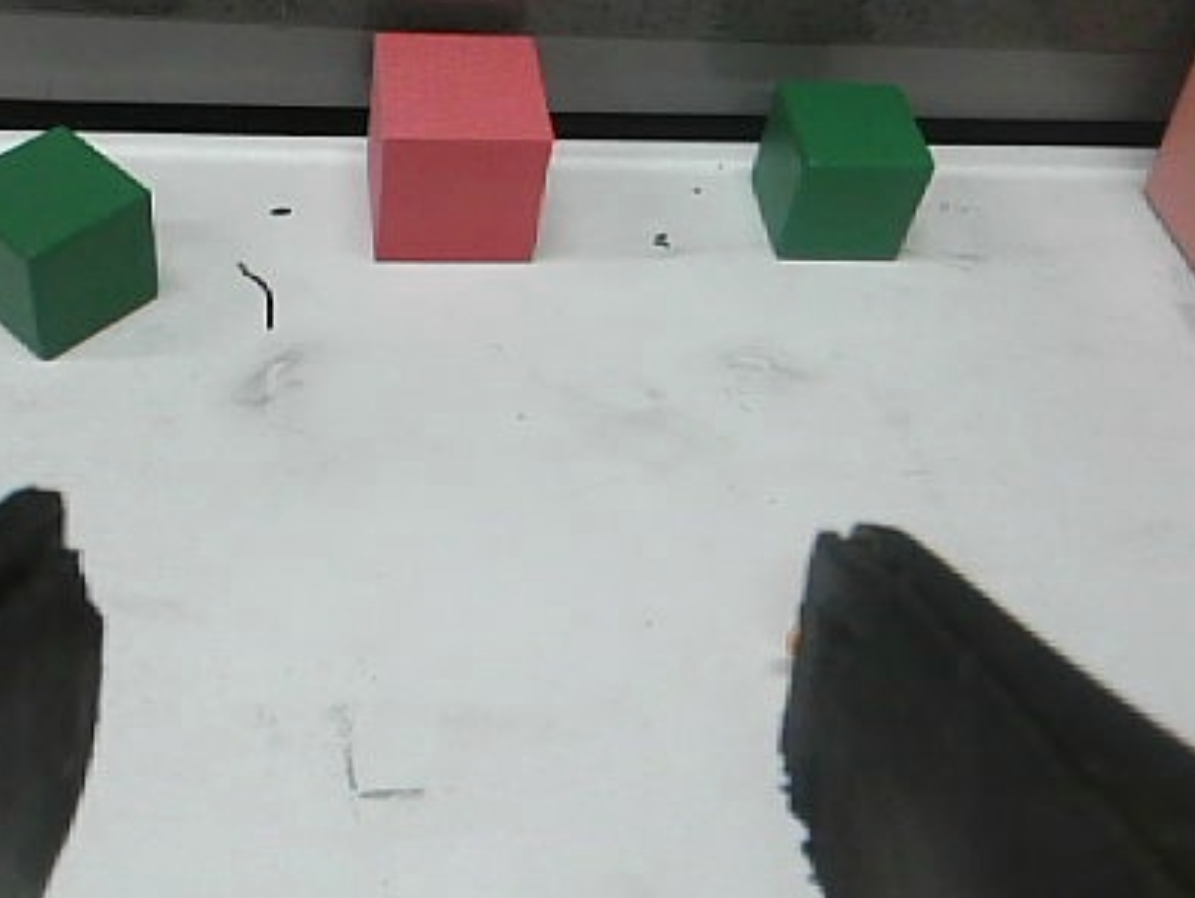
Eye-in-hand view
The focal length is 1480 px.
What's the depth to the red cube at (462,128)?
It's about 51.0cm away.
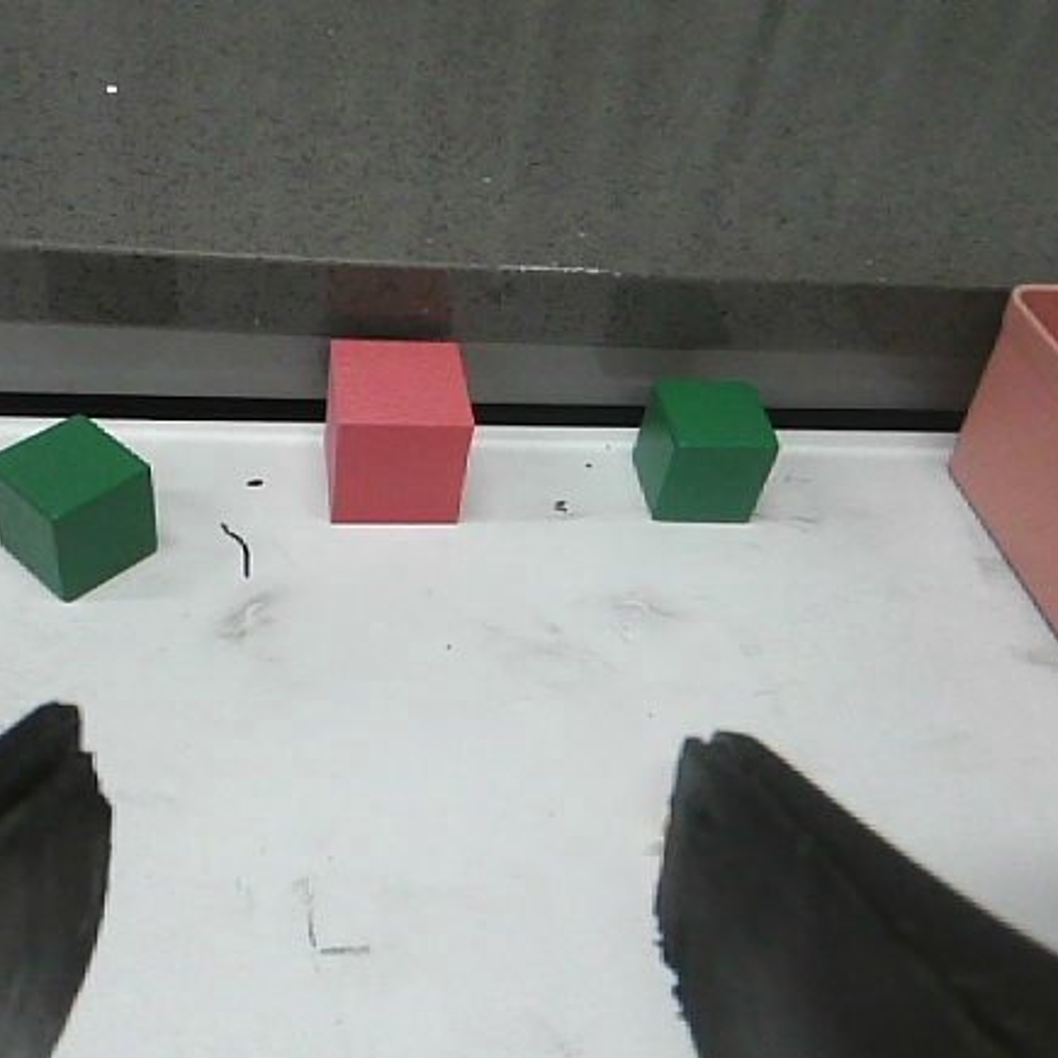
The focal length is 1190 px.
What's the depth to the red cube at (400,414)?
It's about 51.0cm away.
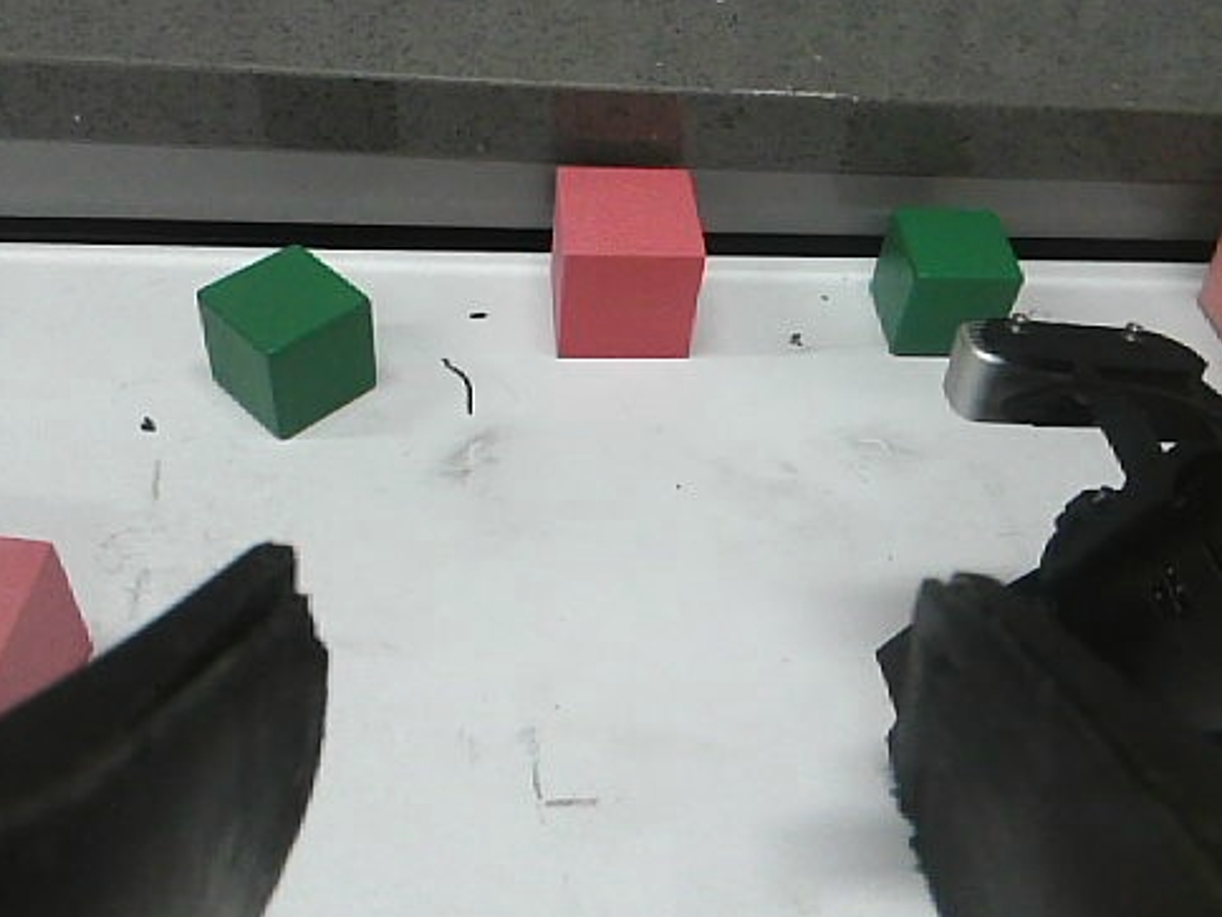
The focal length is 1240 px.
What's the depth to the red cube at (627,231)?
It's about 51.6cm away.
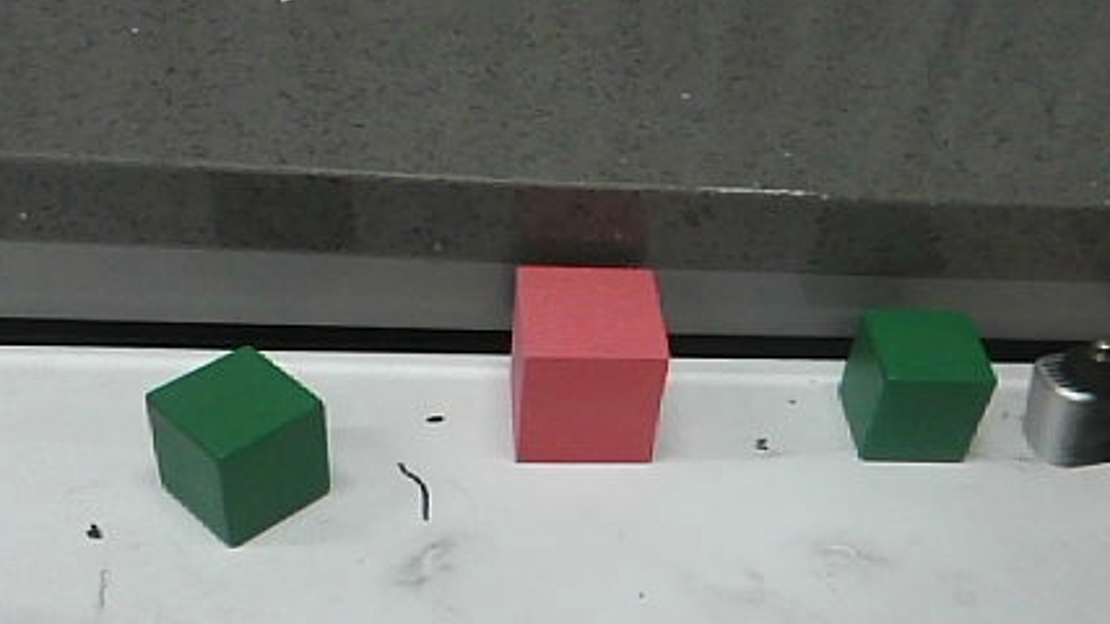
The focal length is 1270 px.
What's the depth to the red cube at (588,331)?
It's about 51.7cm away.
